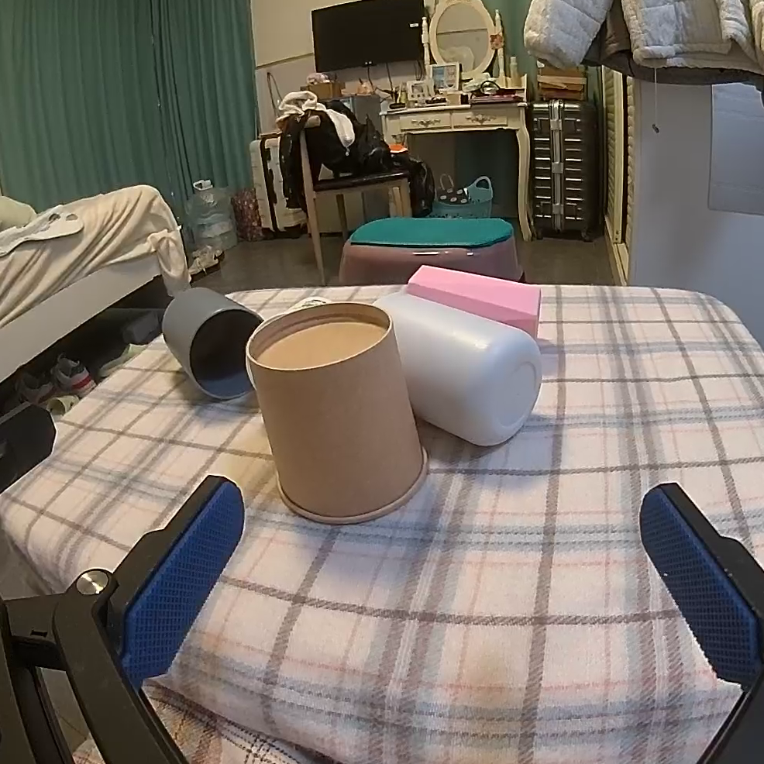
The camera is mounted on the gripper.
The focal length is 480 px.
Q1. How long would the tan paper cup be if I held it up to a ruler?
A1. 11.5 cm

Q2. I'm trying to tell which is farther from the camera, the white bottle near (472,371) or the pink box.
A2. the pink box

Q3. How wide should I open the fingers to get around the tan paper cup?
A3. 7.1 cm

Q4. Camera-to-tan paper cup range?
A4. 19.5 cm

